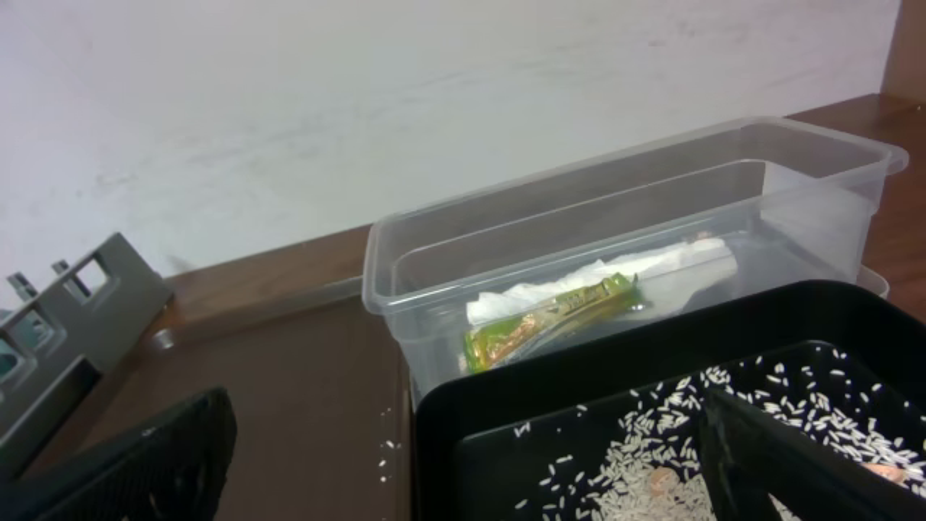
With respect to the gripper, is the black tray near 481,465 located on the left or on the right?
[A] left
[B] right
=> [B]
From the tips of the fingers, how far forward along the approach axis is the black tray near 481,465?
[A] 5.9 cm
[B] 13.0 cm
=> [B]
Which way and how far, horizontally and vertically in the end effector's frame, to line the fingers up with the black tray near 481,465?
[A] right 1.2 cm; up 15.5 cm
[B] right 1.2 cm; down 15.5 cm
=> [B]
